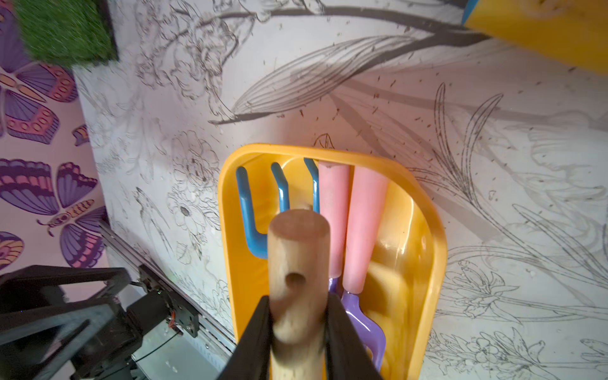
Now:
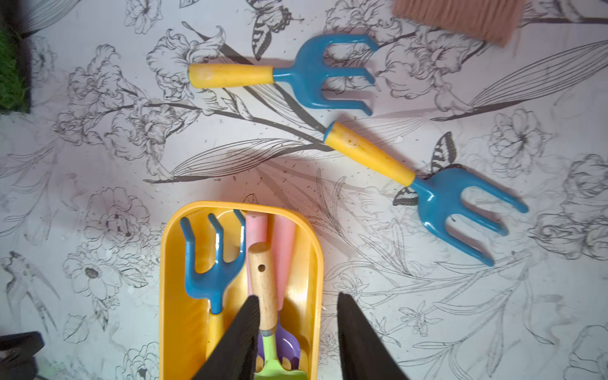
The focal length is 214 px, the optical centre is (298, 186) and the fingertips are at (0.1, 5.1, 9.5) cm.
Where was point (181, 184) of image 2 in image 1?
[243, 124]
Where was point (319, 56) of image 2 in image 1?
out of view
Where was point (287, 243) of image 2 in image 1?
[372, 206]
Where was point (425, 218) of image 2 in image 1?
out of view
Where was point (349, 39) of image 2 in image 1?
out of view
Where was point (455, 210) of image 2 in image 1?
out of view
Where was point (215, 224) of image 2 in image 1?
[278, 177]
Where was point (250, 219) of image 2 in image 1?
[324, 171]
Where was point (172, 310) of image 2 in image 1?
[237, 265]
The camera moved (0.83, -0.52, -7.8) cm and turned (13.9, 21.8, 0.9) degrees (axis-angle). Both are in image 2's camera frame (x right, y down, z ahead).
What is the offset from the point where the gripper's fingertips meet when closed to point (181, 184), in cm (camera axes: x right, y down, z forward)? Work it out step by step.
Match in image 1: (243, 124)
Lens distortion: small
With the camera's turn undone = (243, 124) rotated by (-13.9, -21.8, -0.9) degrees = (145, 173)
Shift in x = 145 - 181 = -36 px
Pixels from centre = 145 - 298 = -153 px
Depth = (focal length * move right - pixels from centre * move ahead) / shift = (214 * 0.83 - (-153) * (-7.8)) / (-36) = (177.62 - 1193.4) / (-36) = -1015.78 / (-36) = 28.2 cm
Right of the camera = (x - centre x) * depth / focal length = (181 - 298) * 28.2 / 214 = -15.4 cm
Down from the camera = (y - centre y) * depth / focal length = (184 - 186) * 28.2 / 214 = -0.3 cm
Offset = (right, down, depth) - fingertips = (-15.4, -0.3, 28.2) - (0.1, 5.1, 9.5) = (-15.5, -5.4, 18.7) cm
Is that point where the fingertips would close? no
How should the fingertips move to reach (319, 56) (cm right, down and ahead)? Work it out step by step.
Match in image 1: out of view, so can't triangulate
Estimated depth: about 22.5 cm
Right of the camera: about 2.2 cm
Down from the camera: about -12.7 cm
Offset = (right, down, depth) - fingertips = (2.2, -12.7, 22.5) - (0.1, 5.1, 9.5) = (2.1, -17.8, 13.0) cm
Is that point where the fingertips would close? no
